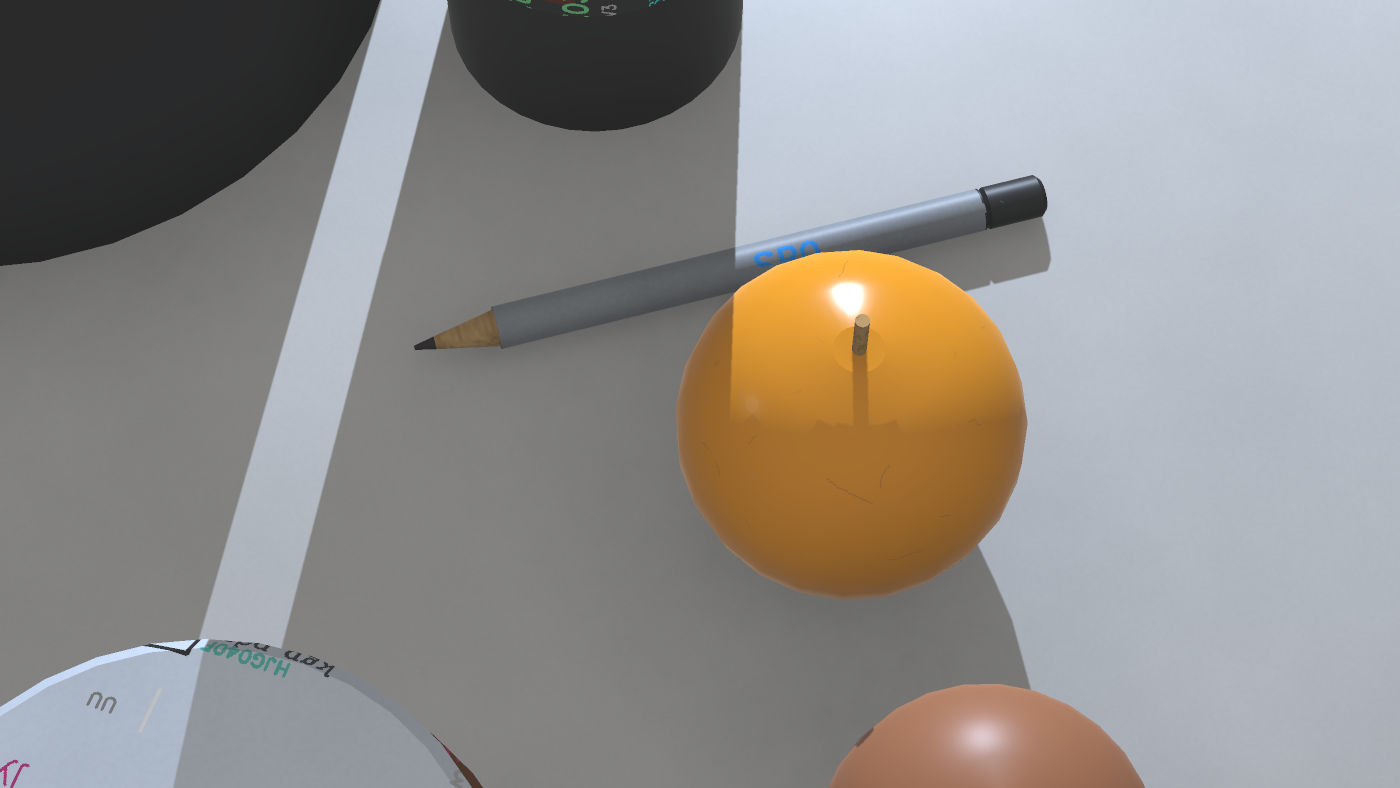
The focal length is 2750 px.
(1) Tell me the distance from the viewpoint to the pen at pixel (x=743, y=266). I need it in centimetres.
Solution: 52.6cm
(2) Guess how far pixel (x=1266, y=425) is from the lens. I need it in centimetres.
Solution: 52.0cm
(3) Measure how far pixel (x=978, y=509) and the pen at pixel (x=743, y=266) are from each other. I need it in centimetres.
Solution: 8.1cm
